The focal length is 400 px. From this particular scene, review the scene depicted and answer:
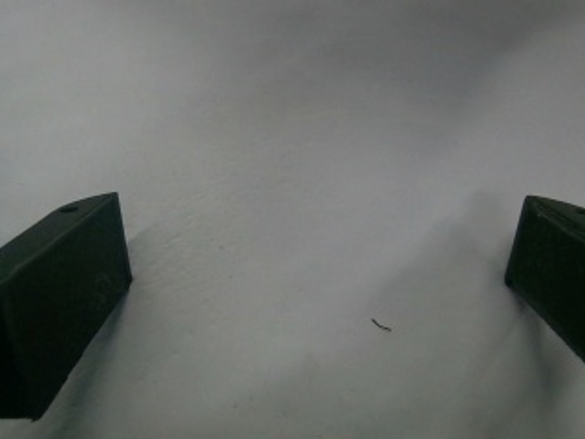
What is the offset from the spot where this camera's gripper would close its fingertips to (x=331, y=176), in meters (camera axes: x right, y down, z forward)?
(0.006, -0.007, 0.000)

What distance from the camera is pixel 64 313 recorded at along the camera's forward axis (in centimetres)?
6.7

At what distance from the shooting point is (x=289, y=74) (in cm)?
12.2

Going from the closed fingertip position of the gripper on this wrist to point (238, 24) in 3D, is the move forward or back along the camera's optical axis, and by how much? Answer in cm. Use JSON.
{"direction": "forward", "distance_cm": 2.3}

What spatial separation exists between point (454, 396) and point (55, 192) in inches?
4.29

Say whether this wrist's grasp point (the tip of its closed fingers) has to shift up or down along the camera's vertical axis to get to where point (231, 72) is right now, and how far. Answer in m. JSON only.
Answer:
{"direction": "up", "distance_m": 0.041}

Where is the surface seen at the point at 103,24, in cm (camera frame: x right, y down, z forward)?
(-6.2, -6.4, 12.9)

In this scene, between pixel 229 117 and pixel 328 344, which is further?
pixel 229 117

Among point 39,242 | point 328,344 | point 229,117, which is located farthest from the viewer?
point 229,117

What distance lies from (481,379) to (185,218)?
7.9 cm

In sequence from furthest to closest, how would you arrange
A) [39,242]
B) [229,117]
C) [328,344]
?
1. [229,117]
2. [328,344]
3. [39,242]

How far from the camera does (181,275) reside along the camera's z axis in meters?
0.096

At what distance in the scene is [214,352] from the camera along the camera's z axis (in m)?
0.088

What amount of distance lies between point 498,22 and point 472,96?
1.39 inches

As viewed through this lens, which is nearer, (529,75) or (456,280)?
(456,280)

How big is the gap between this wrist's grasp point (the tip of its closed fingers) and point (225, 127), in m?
0.033

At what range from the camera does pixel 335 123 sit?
115mm

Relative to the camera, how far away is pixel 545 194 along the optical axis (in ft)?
0.354

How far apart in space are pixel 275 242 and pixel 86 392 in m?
0.053

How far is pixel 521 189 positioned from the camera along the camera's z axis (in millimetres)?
108

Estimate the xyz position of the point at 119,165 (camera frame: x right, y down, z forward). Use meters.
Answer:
(-0.047, -0.015, 0.108)

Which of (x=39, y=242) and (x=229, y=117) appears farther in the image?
(x=229, y=117)

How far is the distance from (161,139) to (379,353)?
0.080 meters

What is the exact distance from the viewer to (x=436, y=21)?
13.4cm

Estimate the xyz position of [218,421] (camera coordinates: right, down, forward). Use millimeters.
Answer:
(-16, 42, 83)

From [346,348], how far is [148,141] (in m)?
0.076

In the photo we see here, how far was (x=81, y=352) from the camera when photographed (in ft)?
0.230
